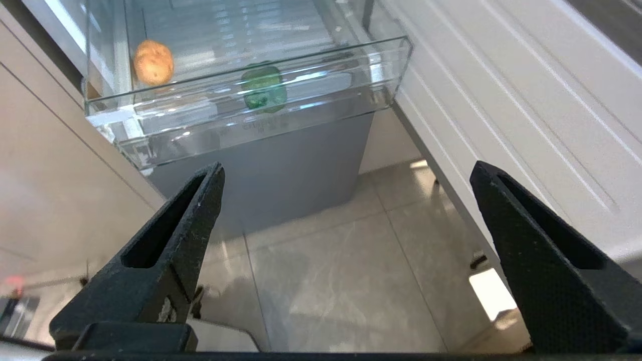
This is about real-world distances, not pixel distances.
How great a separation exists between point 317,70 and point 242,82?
0.126 m

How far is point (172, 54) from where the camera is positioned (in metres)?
0.657

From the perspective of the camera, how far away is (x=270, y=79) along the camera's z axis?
51.4 centimetres

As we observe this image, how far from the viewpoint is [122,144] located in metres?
0.492

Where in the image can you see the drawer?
[326, 95]

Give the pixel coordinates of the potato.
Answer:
[153, 62]

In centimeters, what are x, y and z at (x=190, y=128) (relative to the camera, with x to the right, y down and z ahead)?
(-21.7, -8.8, 53.3)

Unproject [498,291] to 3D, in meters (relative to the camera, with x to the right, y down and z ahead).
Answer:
(0.706, 0.436, 1.294)

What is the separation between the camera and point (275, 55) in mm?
677

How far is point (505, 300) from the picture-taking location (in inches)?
50.41

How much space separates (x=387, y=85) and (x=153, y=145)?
445 mm

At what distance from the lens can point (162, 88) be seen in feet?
1.430

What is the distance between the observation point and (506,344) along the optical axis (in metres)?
1.068

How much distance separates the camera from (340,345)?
117.2 centimetres
